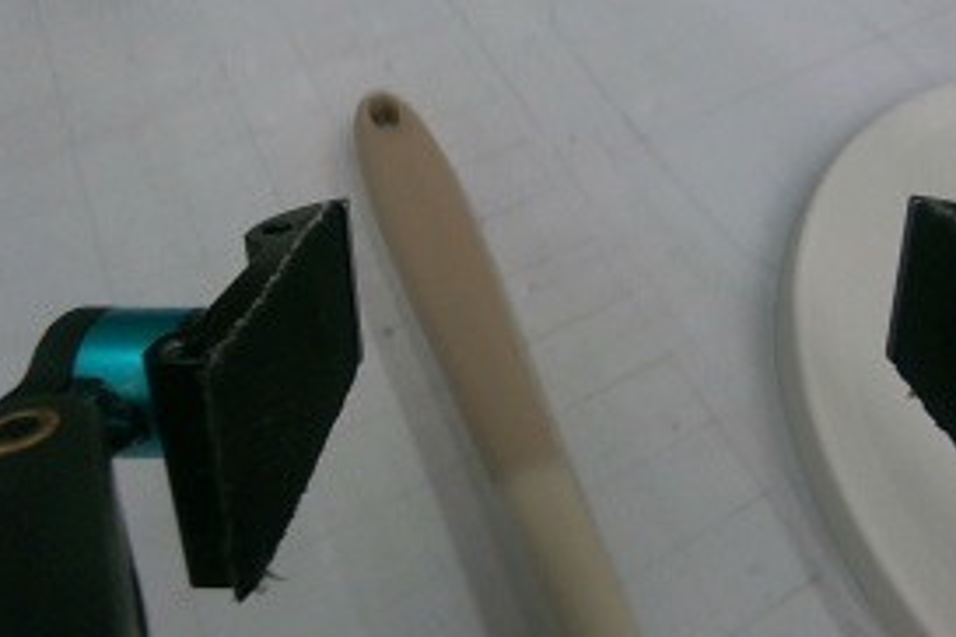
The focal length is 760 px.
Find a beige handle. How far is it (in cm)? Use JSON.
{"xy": [418, 208], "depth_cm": 19.3}
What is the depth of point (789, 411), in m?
0.183
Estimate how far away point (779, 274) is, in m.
0.207
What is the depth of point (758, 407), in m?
0.185
